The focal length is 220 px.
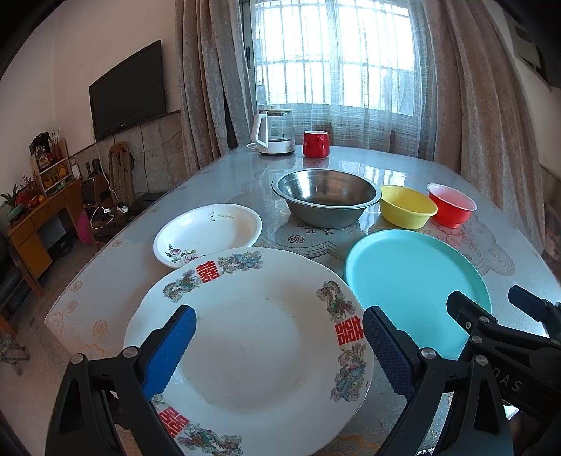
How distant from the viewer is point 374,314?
0.095 m

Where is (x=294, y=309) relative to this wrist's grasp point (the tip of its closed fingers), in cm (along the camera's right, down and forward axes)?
(1.5, 2.4, 5.9)

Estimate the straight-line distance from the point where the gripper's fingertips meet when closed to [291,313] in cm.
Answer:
6.6

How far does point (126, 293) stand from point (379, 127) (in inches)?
49.40

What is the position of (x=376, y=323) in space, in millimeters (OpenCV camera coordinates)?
(46, 37, 91)

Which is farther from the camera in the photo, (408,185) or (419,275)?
(408,185)

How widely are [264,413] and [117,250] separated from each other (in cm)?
34.4

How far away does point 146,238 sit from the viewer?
0.324 meters

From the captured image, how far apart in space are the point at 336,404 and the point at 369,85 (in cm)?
127.5

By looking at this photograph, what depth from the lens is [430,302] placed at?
19.3 centimetres

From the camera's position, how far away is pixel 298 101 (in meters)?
1.019

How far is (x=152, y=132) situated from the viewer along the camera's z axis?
1.253m

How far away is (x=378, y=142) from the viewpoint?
39.19 inches

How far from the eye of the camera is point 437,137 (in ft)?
2.528

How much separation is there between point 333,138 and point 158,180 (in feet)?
4.365

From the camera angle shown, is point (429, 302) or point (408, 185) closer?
point (429, 302)

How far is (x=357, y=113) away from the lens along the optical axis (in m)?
0.934

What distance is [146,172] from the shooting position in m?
1.437

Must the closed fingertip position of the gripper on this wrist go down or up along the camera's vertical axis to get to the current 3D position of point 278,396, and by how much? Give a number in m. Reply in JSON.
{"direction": "down", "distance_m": 0.076}

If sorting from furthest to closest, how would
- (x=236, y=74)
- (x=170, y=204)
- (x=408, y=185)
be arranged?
1. (x=236, y=74)
2. (x=408, y=185)
3. (x=170, y=204)

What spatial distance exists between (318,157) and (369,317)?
651 mm

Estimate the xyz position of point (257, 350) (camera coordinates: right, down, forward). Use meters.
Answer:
(-0.018, 0.088, 0.164)

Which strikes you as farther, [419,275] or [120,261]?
[120,261]

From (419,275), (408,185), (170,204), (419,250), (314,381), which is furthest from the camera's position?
(408,185)

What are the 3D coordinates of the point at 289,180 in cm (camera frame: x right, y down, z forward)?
(2.0, -11.5, 37.0)

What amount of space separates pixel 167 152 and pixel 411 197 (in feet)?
5.152

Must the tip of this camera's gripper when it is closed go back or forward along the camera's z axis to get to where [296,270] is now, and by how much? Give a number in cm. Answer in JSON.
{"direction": "forward", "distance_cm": 7.3}
